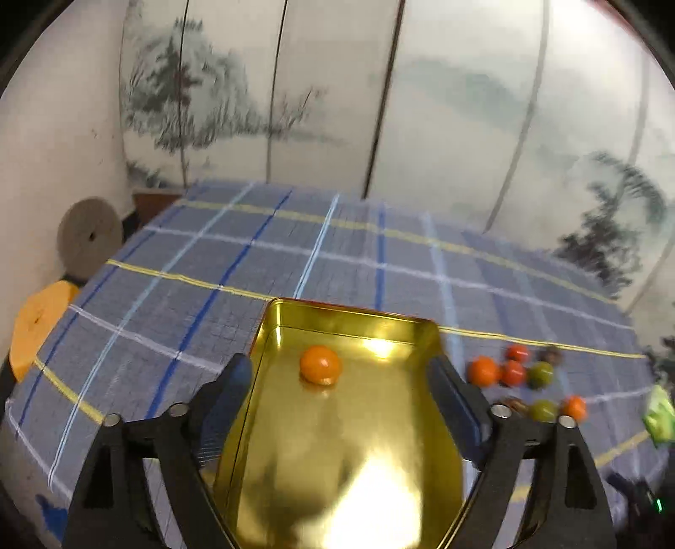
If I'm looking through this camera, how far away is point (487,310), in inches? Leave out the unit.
14.2
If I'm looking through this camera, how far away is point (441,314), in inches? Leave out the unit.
13.4
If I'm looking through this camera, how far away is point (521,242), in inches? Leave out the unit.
33.5
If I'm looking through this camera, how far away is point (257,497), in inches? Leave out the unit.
6.0
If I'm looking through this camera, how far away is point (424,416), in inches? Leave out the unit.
9.0
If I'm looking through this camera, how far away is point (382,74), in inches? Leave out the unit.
24.1
